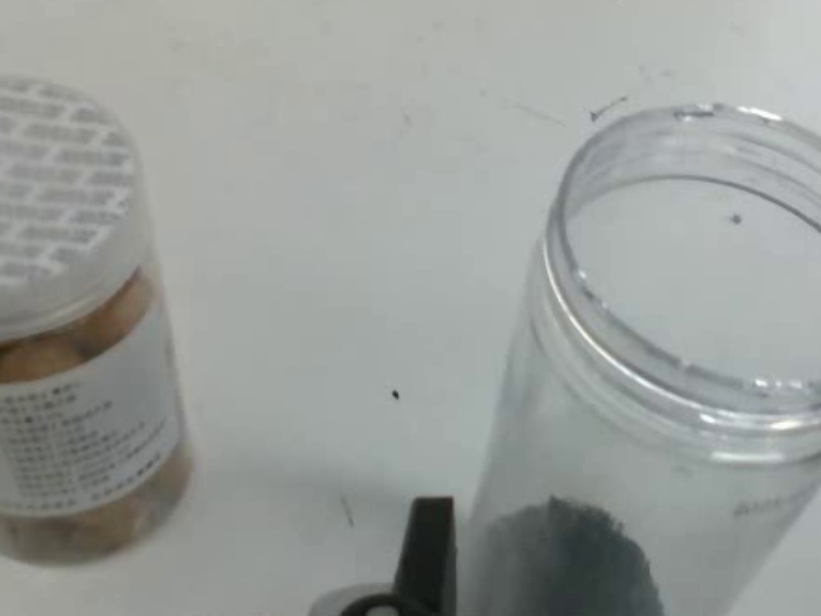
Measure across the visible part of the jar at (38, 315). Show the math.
True size: about 12.9 cm
Edges: (2, 79), (76, 559)
Size in pixels = sqrt((76 - 2)^2 + (559 - 79)^2) = 486 px
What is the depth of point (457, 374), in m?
0.374
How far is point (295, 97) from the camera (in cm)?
43.6
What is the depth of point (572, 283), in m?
0.167
